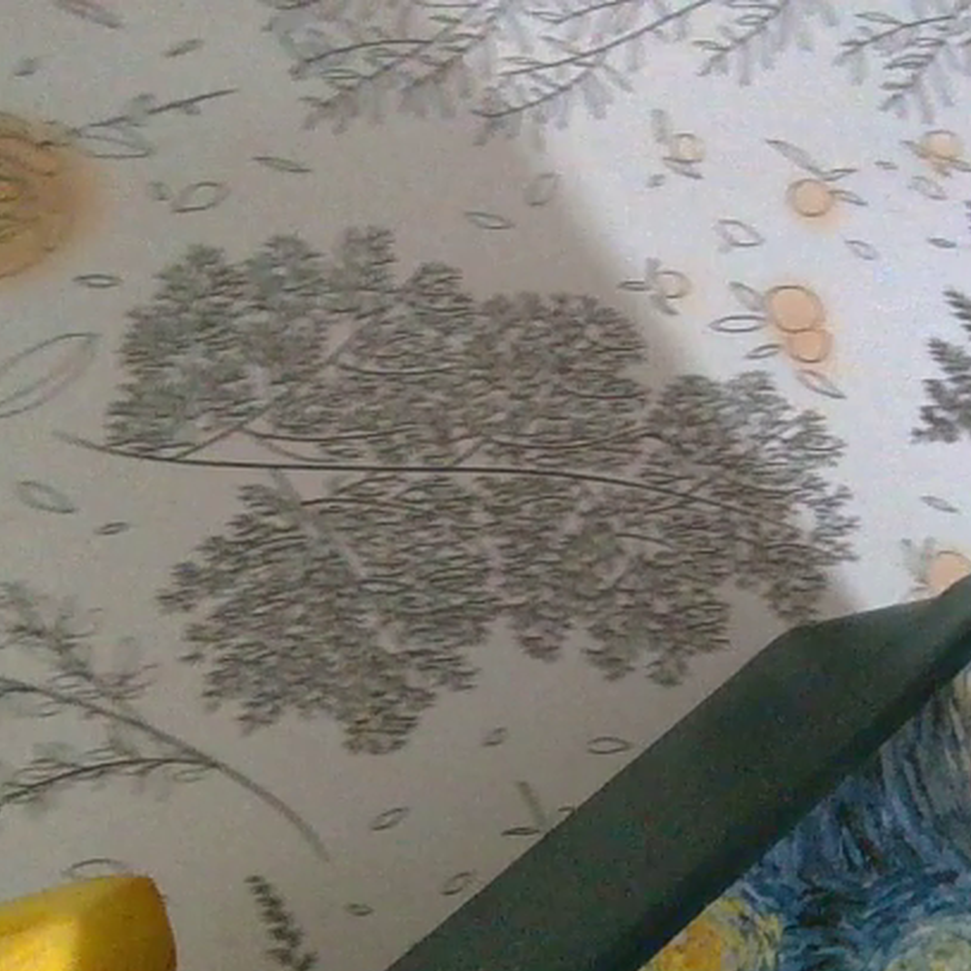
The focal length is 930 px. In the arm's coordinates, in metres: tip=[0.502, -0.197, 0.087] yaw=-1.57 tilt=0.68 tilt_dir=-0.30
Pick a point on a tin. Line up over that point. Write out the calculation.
Tin: at (628, 883)
Spot straight below the gripper: (632, 914)
Offset right in the image ≈ 0.001 m
Offset up in the image ≈ 0.003 m
Image right, in the arm's axes = (cos(yaw), sin(yaw)) = (cos(-1.57), sin(-1.57)) = (0.001, -1.000)
Image up, in the arm's axes = (-sin(yaw), cos(yaw)) = (1.000, 0.001)
Move = offset right · image right + offset up · image up = 0.001 · (0.001, -1.000) + 0.003 · (1.000, 0.001) = (0.003, -0.001) m
Target = tip + move = (0.502, -0.197) + (0.003, -0.001) = (0.505, -0.198) m
Length of the move = √(0.003² + (-0.001)²) = 0.003 m
Lined up before moving (within 0.02 m)? 0.003 < 0.02, so yes
